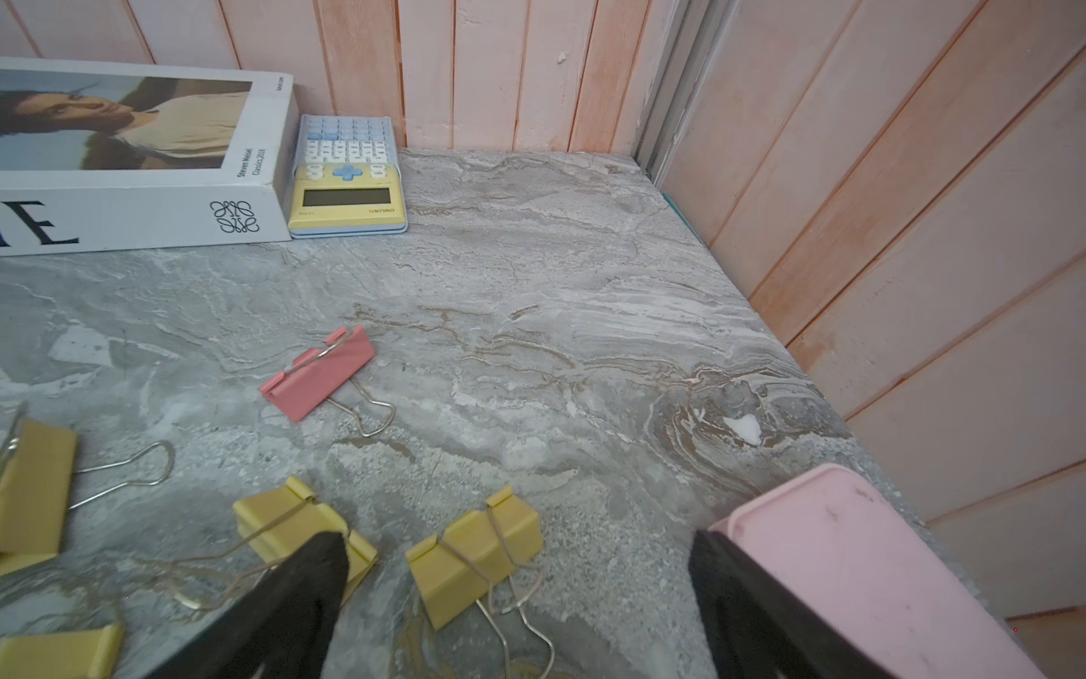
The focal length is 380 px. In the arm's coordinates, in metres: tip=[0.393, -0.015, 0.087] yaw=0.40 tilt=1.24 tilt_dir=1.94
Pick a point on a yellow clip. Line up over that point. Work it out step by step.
Yellow clip: pixel (475, 552)
Going straight down, the gripper lands at: (501, 617)
Gap right in the picture ≈ -0.012 m
Gap up in the picture ≈ 0.016 m
Picture right, in the arm's axes = (cos(yaw), sin(yaw)) = (cos(0.40), sin(0.40)) = (0.921, 0.389)
Picture up, in the arm's axes = (-sin(yaw), cos(yaw)) = (-0.389, 0.921)
Move = gap right · picture right + gap up · picture up = -0.012 · (0.921, 0.389) + 0.016 · (-0.389, 0.921) = (-0.017, 0.010) m
Target = tip + move = (0.393, -0.015) + (-0.017, 0.010) = (0.376, -0.005) m
Length of the move = √((-0.017)² + 0.010²) = 0.01972 m
Lined up to begin with (within 0.02 m)? 0.01972 < 0.02, so yes
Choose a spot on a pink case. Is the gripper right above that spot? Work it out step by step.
Pink case: pixel (852, 564)
Going straight down, the gripper lands at: (501, 617)
Gap right in the picture ≈ 0.141 m
Gap up in the picture ≈ 0.017 m
Picture right, in the arm's axes = (cos(yaw), sin(yaw)) = (cos(0.40), sin(0.40)) = (0.921, 0.389)
Picture up, in the arm's axes = (-sin(yaw), cos(yaw)) = (-0.389, 0.921)
Move = gap right · picture right + gap up · picture up = 0.141 · (0.921, 0.389) + 0.017 · (-0.389, 0.921) = (0.123, 0.071) m
Target = tip + move = (0.393, -0.015) + (0.123, 0.071) = (0.516, 0.056) m
Length of the move = √(0.123² + 0.071²) = 0.142 m
Lined up (within 0.02 m)? 0.142 ≥ 0.02, so no
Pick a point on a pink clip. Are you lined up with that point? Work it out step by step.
Pink clip: pixel (320, 379)
Going straight down, the gripper lands at: (501, 617)
Gap right in the picture ≈ -0.097 m
Gap up in the picture ≈ 0.088 m
Picture right, in the arm's axes = (cos(yaw), sin(yaw)) = (cos(0.40), sin(0.40)) = (0.921, 0.389)
Picture up, in the arm's axes = (-sin(yaw), cos(yaw)) = (-0.389, 0.921)
Move = gap right · picture right + gap up · picture up = -0.097 · (0.921, 0.389) + 0.088 · (-0.389, 0.921) = (-0.124, 0.043) m
Target = tip + move = (0.393, -0.015) + (-0.124, 0.043) = (0.269, 0.028) m
Length of the move = √((-0.124)² + 0.043²) = 0.131 m
Lined up (within 0.02 m)? 0.131 ≥ 0.02, so no
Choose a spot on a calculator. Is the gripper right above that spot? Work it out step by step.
Calculator: pixel (347, 176)
Going straight down, the gripper lands at: (501, 617)
Gap right in the picture ≈ -0.136 m
Gap up in the picture ≈ 0.261 m
Picture right, in the arm's axes = (cos(yaw), sin(yaw)) = (cos(0.40), sin(0.40)) = (0.921, 0.389)
Picture up, in the arm's axes = (-sin(yaw), cos(yaw)) = (-0.389, 0.921)
Move = gap right · picture right + gap up · picture up = -0.136 · (0.921, 0.389) + 0.261 · (-0.389, 0.921) = (-0.227, 0.187) m
Target = tip + move = (0.393, -0.015) + (-0.227, 0.187) = (0.166, 0.172) m
Length of the move = √((-0.227)² + 0.187²) = 0.294 m
Lined up (within 0.02 m)? 0.294 ≥ 0.02, so no
